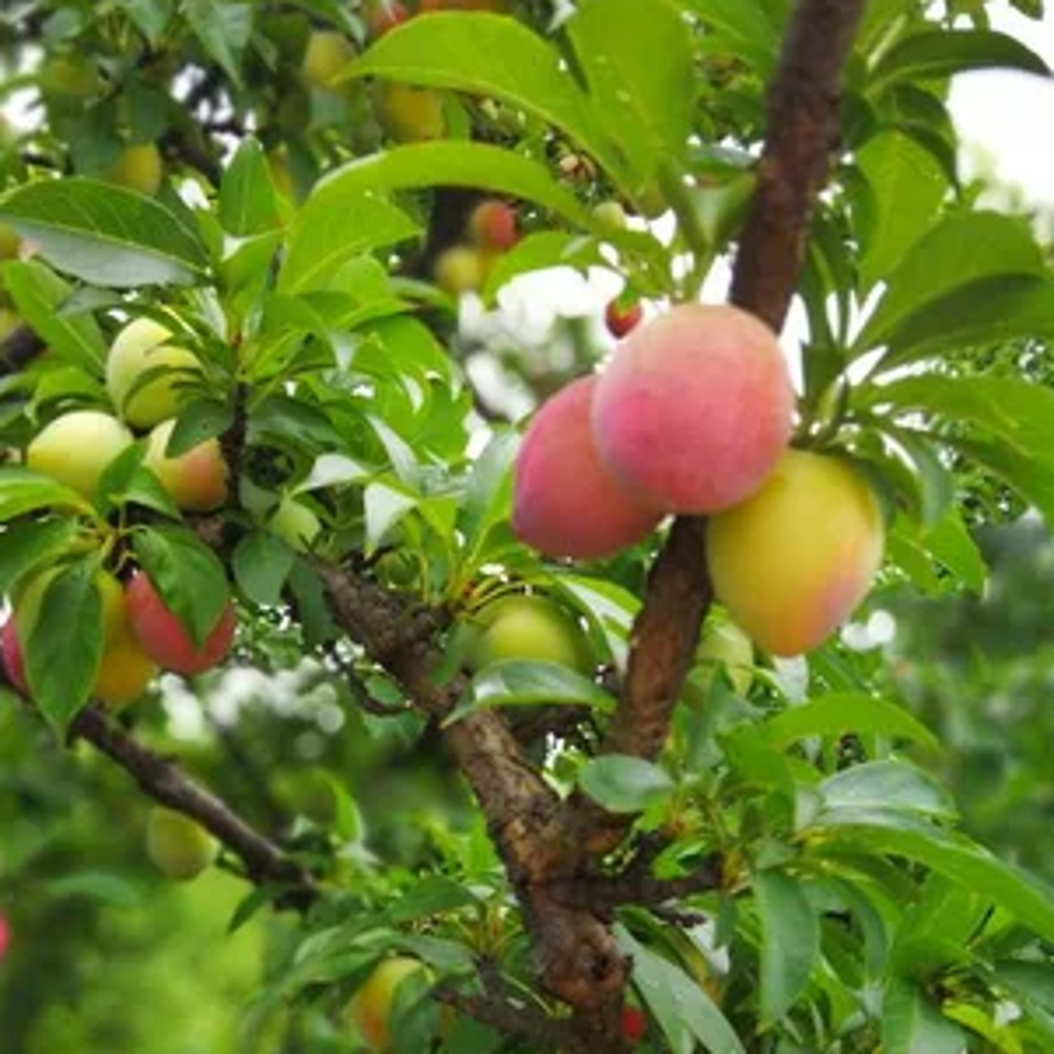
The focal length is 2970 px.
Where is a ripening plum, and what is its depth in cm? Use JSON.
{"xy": [695, 407], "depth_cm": 55.9}
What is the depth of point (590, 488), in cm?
59.4
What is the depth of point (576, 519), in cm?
59.7
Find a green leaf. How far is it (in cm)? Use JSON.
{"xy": [449, 173], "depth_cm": 61.6}
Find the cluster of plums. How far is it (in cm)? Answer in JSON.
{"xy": [712, 467], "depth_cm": 56.4}
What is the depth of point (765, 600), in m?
0.576
